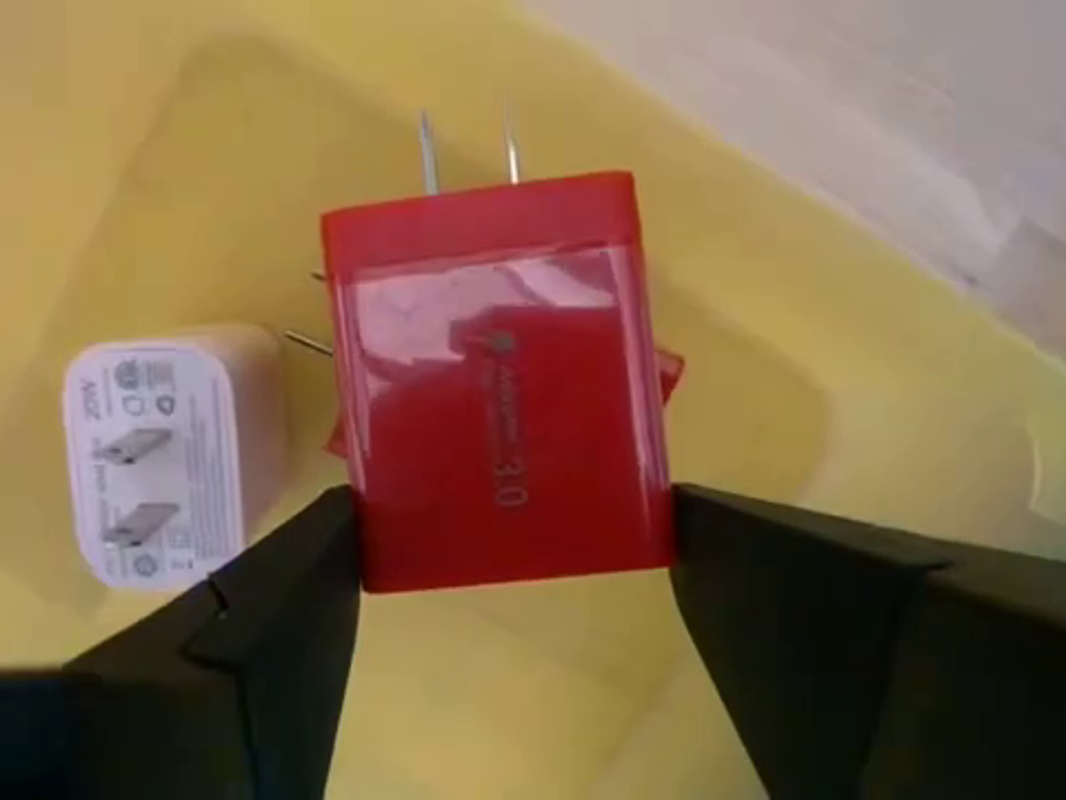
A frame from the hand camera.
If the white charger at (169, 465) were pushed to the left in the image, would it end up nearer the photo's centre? No.
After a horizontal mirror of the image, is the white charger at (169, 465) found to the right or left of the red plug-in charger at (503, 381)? Right.
